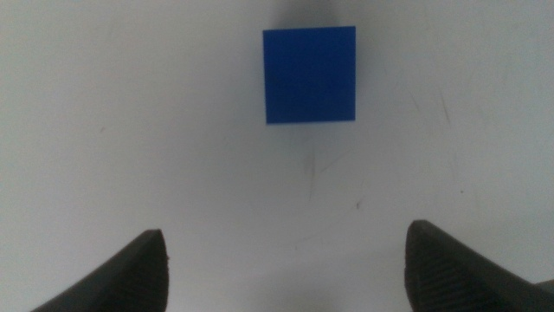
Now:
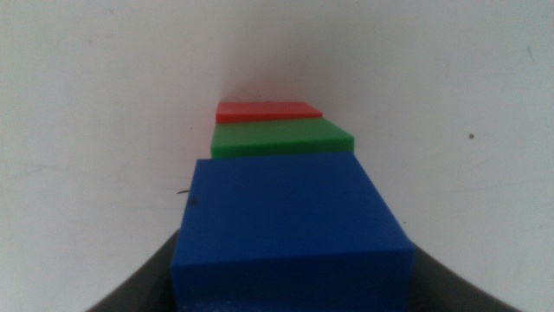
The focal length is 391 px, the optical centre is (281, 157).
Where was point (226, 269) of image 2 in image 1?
moved
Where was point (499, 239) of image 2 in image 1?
out of view
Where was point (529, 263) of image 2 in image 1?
out of view
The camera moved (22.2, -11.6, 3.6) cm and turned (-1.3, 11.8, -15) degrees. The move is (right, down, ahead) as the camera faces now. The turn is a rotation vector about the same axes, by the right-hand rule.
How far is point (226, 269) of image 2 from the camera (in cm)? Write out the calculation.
Match in image 1: it moved, so can't triangulate
Depth by eye: about 8.8 cm
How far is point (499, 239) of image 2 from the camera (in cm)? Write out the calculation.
Match in image 1: out of view, so can't triangulate
Depth by eye: about 26.1 cm
